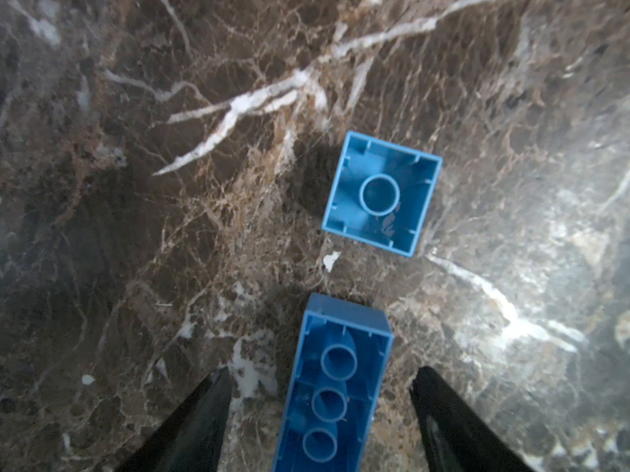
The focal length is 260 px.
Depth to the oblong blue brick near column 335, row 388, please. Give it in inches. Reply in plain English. The camera is separated from the oblong blue brick near column 335, row 388 by 3.9 in.
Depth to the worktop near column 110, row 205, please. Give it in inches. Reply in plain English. The camera is separated from the worktop near column 110, row 205 by 4.9 in.
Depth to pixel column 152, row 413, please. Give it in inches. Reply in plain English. The camera is separated from pixel column 152, row 413 by 5.3 in.
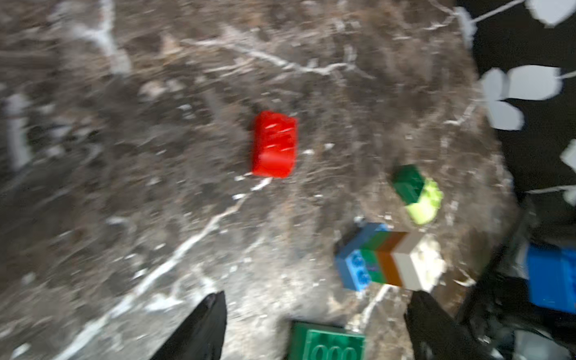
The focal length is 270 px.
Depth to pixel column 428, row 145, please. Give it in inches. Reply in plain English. The camera is separated from pixel column 428, row 145 by 15.2 in.
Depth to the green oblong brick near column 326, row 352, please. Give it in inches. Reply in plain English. The camera is separated from the green oblong brick near column 326, row 352 by 8.9 in.
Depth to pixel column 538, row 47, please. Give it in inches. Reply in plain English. The camera is separated from pixel column 538, row 47 by 19.5 in.
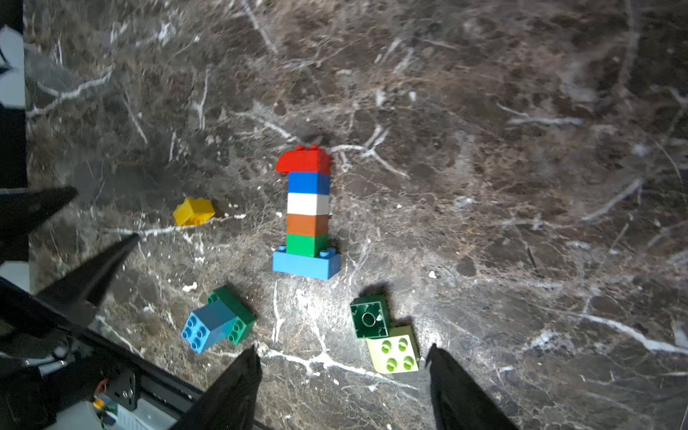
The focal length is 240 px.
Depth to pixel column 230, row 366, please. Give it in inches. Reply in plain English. The camera is separated from pixel column 230, row 366 by 3.2 in.
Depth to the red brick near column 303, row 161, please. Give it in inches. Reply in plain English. The camera is separated from the red brick near column 303, row 161 by 9.2 in.
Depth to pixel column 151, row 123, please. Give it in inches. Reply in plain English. The camera is separated from pixel column 151, row 123 by 13.8 in.
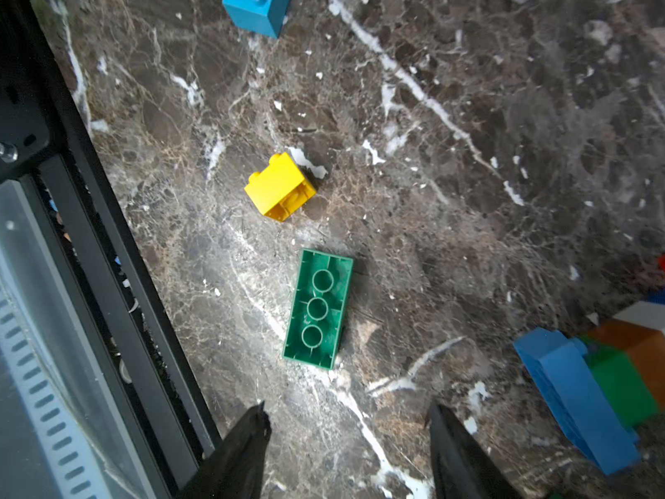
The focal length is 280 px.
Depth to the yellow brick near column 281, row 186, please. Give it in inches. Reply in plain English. The camera is separated from the yellow brick near column 281, row 186 by 6.4 in.
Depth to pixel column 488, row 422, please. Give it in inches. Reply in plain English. The camera is separated from pixel column 488, row 422 by 6.8 in.
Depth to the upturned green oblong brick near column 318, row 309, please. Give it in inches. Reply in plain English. The camera is separated from the upturned green oblong brick near column 318, row 309 by 6.8 in.
